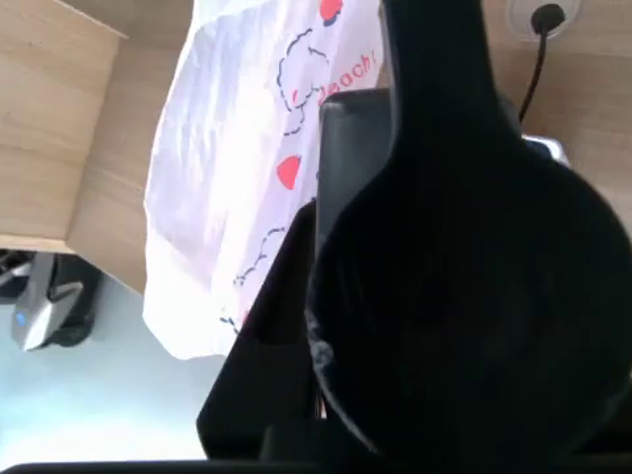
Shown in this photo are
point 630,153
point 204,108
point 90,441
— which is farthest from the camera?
point 90,441

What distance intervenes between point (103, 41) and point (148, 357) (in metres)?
1.232

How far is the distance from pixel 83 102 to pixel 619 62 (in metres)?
0.655

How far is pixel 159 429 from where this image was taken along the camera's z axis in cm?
151.8

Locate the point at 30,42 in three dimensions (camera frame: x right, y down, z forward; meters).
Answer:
(-0.357, -0.245, 0.572)

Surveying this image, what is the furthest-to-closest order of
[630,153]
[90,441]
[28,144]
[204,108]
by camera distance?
[90,441] → [28,144] → [204,108] → [630,153]

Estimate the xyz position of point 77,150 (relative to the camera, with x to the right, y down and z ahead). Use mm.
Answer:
(-344, -126, 655)

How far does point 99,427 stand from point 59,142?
1431 millimetres

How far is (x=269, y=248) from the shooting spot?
0.337m

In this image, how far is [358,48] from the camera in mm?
350

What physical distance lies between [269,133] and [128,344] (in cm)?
159.1

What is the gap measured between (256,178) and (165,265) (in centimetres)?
17.5

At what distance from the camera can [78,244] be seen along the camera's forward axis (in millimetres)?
658

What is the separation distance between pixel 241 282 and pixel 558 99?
28.1 centimetres

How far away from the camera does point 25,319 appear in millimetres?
1660

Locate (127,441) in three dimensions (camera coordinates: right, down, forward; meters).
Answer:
(-0.670, 0.732, 1.599)

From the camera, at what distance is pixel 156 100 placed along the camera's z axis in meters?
0.603

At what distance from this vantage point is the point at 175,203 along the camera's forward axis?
1.412 ft

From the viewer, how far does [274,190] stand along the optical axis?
321mm

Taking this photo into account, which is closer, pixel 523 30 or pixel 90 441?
pixel 523 30

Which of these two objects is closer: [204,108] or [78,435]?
[204,108]

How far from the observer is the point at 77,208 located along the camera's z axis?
672 millimetres

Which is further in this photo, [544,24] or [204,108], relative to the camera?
[204,108]
